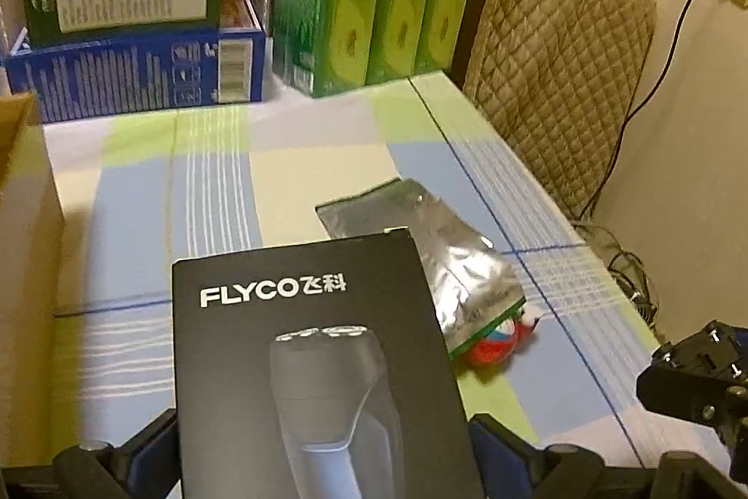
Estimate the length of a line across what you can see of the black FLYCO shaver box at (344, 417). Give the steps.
Actual size ≈ 7.1 cm
Edge pixels: (180, 440), (459, 401)
Apparent size = √((459 − 180)² + (440 − 401)²) = 282 px
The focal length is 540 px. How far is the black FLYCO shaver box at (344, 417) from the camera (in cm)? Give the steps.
Distance from the camera = focal length × actual size ÷ apparent size = 540 × 7.1 ÷ 282 = 13.6 cm
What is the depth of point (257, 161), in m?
0.51
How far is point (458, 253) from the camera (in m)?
0.36
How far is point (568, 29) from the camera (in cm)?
75.0
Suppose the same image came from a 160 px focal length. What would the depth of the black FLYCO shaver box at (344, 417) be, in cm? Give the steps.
Distance from the camera = focal length × actual size ÷ apparent size = 160 × 7.1 ÷ 282 = 4.0 cm
